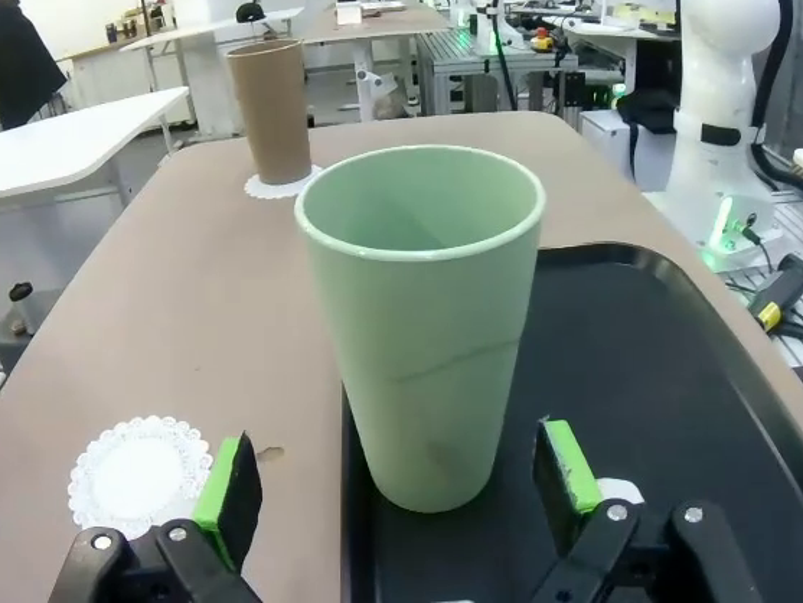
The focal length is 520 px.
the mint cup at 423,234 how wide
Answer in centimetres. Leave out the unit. 7.0
